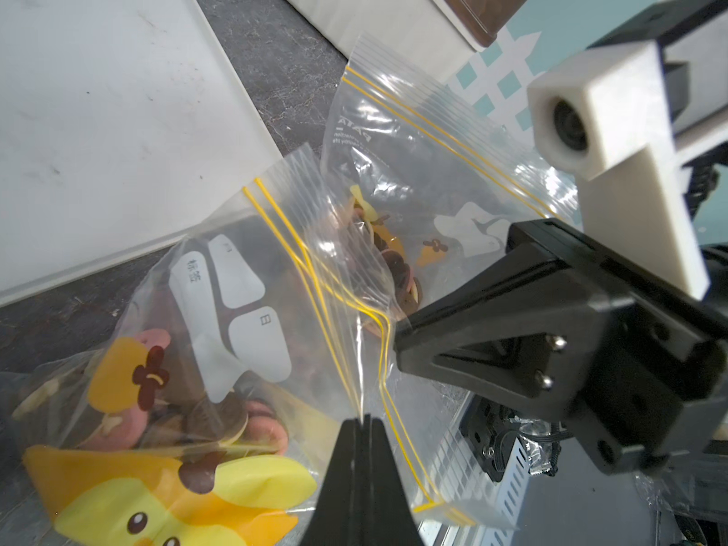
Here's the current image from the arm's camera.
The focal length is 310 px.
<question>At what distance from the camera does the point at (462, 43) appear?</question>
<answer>It's roughly 0.35 m from the lens.</answer>
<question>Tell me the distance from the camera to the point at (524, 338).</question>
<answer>The point at (524, 338) sits about 0.14 m away.</answer>
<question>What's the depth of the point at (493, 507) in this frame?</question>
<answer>0.33 m.</answer>
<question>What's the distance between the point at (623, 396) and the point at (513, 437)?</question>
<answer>approx 0.29 m</answer>
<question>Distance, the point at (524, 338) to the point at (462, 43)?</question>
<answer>Around 0.35 m, point to point.</answer>
